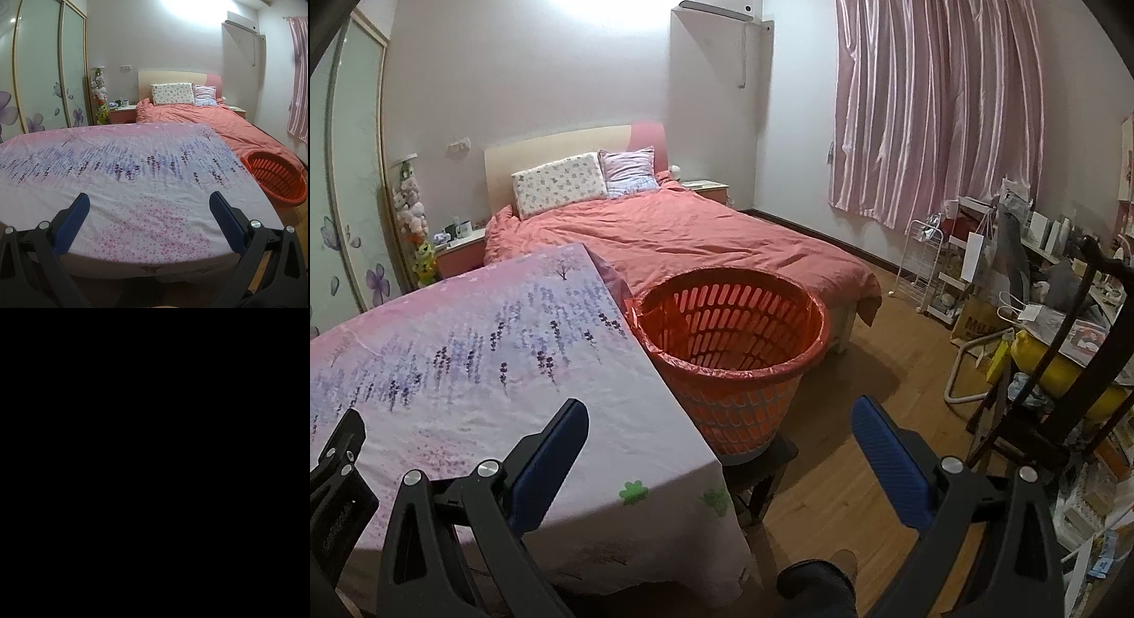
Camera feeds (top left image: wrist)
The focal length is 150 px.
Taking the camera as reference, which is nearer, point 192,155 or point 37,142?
point 192,155

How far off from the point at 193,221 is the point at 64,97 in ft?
6.186

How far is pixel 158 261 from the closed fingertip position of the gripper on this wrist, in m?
0.130

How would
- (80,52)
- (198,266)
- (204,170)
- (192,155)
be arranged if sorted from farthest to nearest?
(80,52)
(192,155)
(204,170)
(198,266)

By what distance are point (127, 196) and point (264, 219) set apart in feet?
0.979

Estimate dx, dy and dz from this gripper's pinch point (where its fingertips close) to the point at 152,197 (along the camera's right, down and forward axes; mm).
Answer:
(0, 52, 159)

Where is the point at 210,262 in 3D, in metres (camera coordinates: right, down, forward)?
(0.092, 0.173, 0.173)

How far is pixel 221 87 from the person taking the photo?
2.410m

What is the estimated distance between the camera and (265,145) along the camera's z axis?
1.062 meters

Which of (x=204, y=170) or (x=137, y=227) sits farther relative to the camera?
(x=204, y=170)

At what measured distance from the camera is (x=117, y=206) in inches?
10.41

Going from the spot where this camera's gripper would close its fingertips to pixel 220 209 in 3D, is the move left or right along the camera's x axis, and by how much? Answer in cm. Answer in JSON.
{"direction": "right", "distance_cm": 5.3}

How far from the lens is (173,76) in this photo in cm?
219.9

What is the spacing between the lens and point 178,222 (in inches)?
9.21

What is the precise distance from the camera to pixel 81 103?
1996 mm

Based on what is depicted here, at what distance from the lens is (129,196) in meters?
0.290

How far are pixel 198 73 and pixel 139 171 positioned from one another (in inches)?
97.91

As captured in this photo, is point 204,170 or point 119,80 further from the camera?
point 119,80

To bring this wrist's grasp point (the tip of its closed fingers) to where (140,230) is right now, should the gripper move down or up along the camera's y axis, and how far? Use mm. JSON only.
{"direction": "down", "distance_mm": 93}

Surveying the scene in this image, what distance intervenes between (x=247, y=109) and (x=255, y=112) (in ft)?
0.978

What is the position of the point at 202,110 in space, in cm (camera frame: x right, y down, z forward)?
(70.6, -63.1, 197.6)

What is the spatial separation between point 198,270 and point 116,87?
2583 millimetres

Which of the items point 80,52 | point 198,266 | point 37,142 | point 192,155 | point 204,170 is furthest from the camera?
point 80,52

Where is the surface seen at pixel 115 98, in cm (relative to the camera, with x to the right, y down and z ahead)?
(-66.1, -97.4, 236.2)

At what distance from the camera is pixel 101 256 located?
0.563 feet

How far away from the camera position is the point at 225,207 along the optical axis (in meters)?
0.089

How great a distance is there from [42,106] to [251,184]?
1.646 meters
